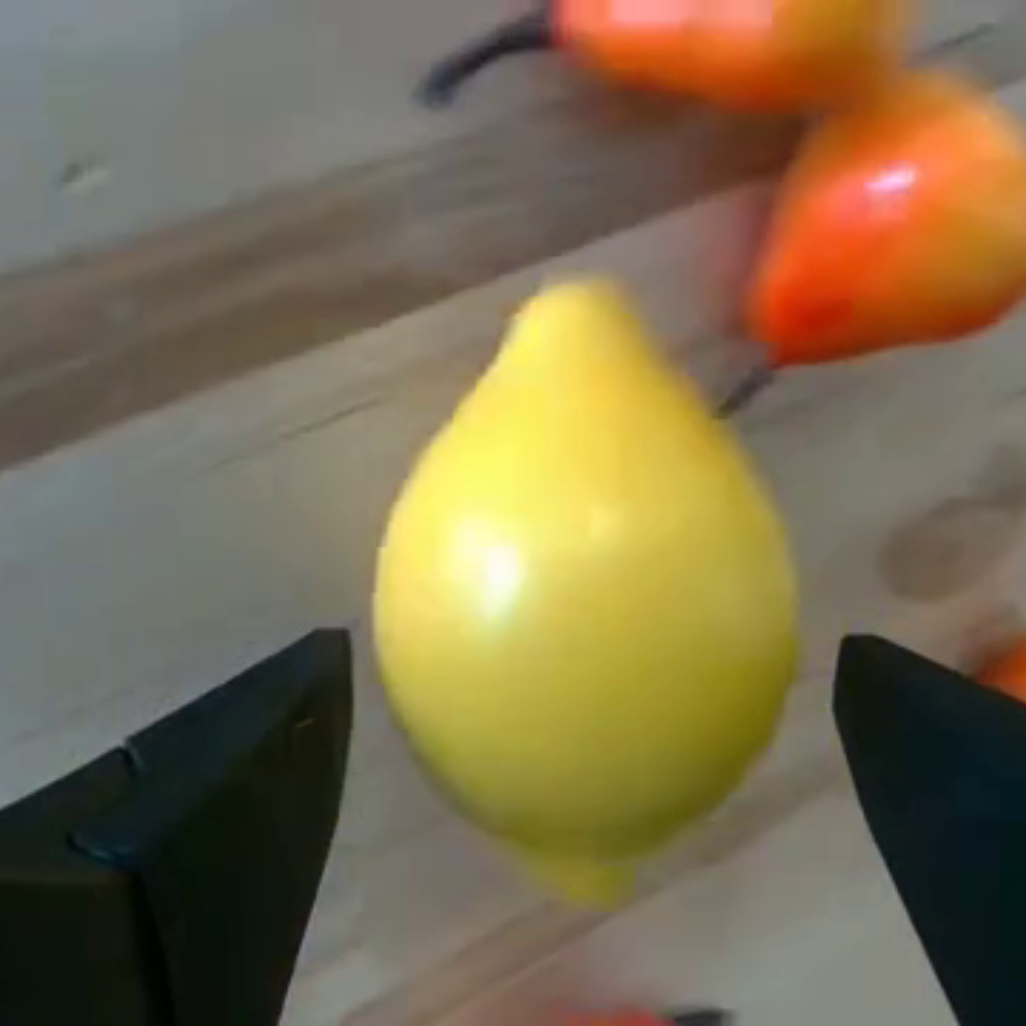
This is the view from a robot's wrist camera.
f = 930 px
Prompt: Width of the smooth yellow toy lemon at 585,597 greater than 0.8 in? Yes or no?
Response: Yes

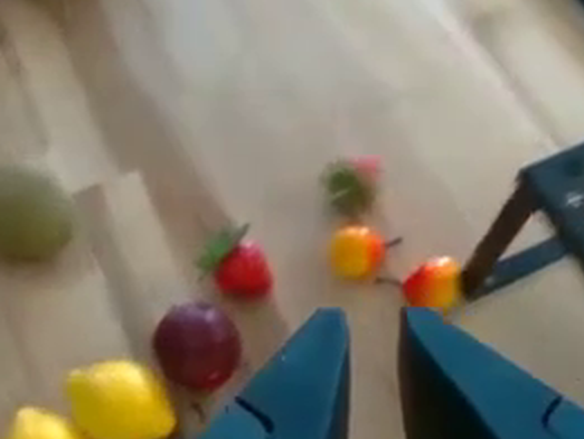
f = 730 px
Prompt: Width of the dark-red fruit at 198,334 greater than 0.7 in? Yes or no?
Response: Yes

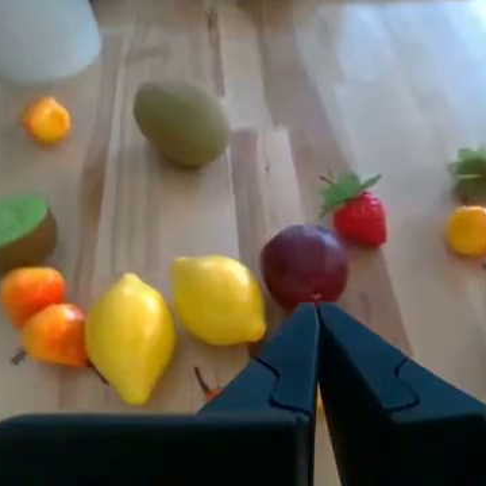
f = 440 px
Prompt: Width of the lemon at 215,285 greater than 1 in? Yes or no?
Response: Yes

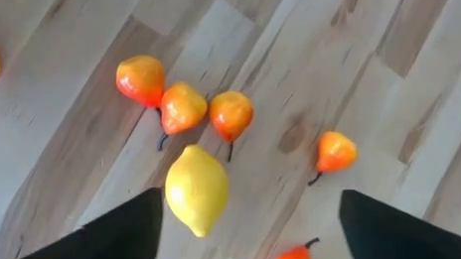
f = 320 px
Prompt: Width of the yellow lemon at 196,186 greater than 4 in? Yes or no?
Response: No

